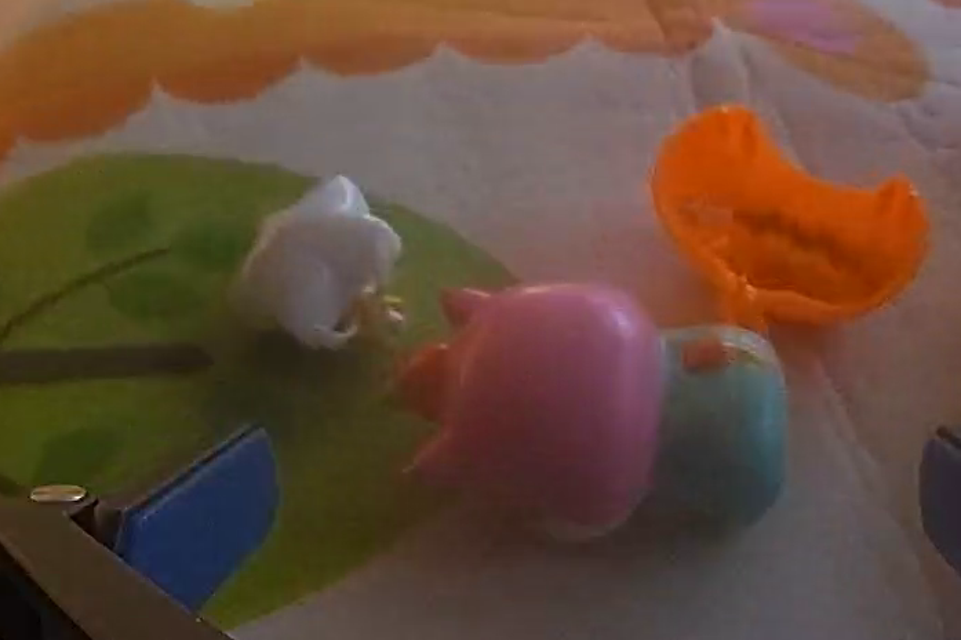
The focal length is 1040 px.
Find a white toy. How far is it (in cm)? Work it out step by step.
Pixel: (316, 273)
Edge pixels: (274, 330), (363, 195)
Size in pixels = √((363 − 274)² + (330 − 195)²) = 162 px
Real size ≈ 3.3 cm
Depth = focal length × real size / size in pixels = 1040 × 3.3 / 162 = 21.2 cm
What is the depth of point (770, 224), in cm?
21.8
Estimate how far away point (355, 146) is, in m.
0.257
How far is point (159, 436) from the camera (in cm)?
18.6
